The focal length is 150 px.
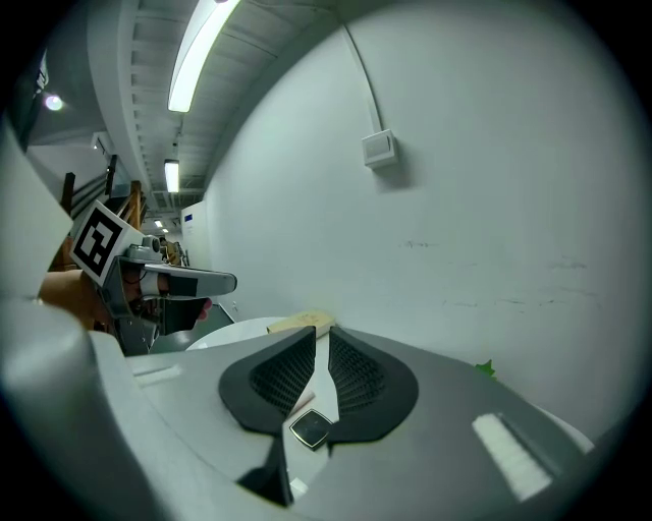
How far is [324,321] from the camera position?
0.549 metres

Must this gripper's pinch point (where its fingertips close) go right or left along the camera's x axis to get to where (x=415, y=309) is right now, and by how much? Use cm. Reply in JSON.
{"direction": "right", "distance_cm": 25.6}

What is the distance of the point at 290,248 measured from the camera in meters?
0.720

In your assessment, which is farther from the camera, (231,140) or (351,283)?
(231,140)

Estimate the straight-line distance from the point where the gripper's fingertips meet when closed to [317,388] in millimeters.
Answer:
333

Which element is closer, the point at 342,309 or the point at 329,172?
the point at 329,172

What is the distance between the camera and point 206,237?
8.226ft

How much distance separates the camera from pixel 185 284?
12.1 centimetres

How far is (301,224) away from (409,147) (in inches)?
18.98

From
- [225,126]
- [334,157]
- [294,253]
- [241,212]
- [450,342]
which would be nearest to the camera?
[450,342]

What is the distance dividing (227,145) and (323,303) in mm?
1928

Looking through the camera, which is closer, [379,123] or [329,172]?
[379,123]

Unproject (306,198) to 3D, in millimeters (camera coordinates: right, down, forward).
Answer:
(-84, -237, 608)

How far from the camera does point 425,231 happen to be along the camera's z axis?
35.1cm

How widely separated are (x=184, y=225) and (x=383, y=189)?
4.110 metres

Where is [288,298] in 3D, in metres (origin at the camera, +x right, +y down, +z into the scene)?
(-0.202, 0.225, 0.795)

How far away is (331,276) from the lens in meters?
0.575

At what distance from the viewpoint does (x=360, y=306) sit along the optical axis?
1.665 feet

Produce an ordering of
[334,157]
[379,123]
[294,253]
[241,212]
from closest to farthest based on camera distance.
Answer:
[379,123] < [334,157] < [294,253] < [241,212]

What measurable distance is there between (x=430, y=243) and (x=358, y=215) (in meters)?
0.226

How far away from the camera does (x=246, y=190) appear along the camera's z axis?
39.83 inches

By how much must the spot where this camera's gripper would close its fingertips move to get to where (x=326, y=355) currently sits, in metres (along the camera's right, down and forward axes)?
(0.007, 0.251, 0.318)

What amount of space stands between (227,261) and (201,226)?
178.1 centimetres

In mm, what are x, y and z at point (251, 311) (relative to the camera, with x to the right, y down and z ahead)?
(-682, 501, 1270)

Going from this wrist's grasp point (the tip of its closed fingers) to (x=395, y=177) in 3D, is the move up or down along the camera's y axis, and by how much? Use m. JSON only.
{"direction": "up", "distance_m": 0.270}

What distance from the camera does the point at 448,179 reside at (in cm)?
29.1

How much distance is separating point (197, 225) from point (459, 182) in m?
3.758
